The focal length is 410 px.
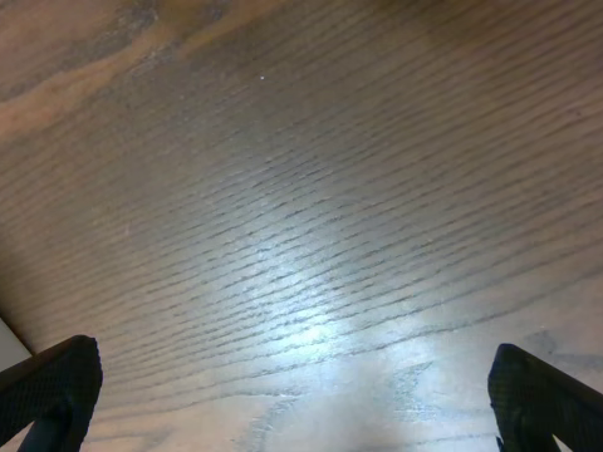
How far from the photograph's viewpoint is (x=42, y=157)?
0.606ft

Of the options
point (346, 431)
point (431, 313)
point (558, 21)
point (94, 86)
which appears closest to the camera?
point (558, 21)

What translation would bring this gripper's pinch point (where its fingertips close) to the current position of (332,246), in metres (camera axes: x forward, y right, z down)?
(0.095, 0.017, -0.025)

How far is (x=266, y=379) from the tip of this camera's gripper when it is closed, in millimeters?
138

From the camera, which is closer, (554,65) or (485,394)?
(554,65)

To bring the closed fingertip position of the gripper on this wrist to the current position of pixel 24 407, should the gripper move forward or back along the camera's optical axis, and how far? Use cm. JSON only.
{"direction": "back", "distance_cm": 3.0}

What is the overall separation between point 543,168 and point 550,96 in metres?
0.029

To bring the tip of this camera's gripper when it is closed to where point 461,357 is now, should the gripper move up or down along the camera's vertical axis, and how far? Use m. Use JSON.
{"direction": "down", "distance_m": 0.031}

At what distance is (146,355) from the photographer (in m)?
0.224

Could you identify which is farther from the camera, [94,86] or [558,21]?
[94,86]

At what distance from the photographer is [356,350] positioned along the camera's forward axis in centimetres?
21.1

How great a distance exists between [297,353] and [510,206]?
12.5 centimetres

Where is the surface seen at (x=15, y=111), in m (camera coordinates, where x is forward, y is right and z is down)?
(0.177, -0.128, -0.052)

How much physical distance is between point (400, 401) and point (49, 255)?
0.200 metres

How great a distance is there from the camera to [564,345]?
0.199 metres

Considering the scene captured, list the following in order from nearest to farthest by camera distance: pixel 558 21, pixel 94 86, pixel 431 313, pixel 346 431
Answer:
pixel 558 21 < pixel 94 86 < pixel 431 313 < pixel 346 431

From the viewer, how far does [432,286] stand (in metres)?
0.193

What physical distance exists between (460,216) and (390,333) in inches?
2.67

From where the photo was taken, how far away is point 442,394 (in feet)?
0.710

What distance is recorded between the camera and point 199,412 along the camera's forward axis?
0.237 meters

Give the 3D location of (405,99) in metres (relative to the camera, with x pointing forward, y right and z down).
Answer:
(0.163, 0.041, -0.050)

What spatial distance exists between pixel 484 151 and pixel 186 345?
17.5 cm

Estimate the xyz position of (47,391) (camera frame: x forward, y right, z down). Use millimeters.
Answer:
(71, -46, 30)

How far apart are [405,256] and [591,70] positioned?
0.329ft

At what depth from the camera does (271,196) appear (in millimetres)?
183

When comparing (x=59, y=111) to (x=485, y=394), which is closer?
(x=59, y=111)

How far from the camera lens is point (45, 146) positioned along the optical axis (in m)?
0.183
